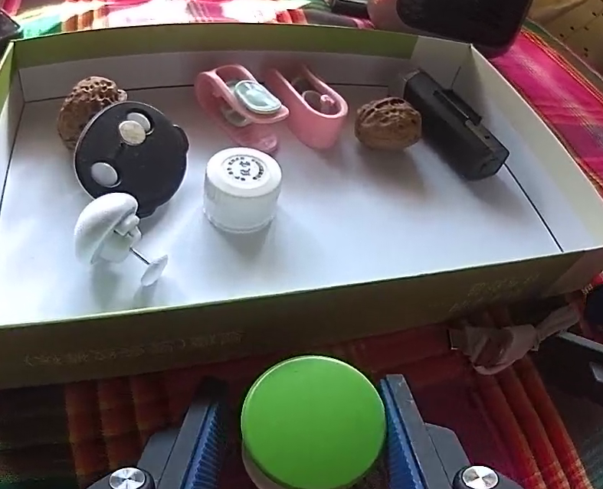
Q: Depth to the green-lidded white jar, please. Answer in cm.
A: 10.2 centimeters
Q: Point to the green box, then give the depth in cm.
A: x=179, y=352, 12.2 centimeters
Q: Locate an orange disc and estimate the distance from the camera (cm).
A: The camera can't see the orange disc from here.
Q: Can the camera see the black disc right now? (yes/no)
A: yes
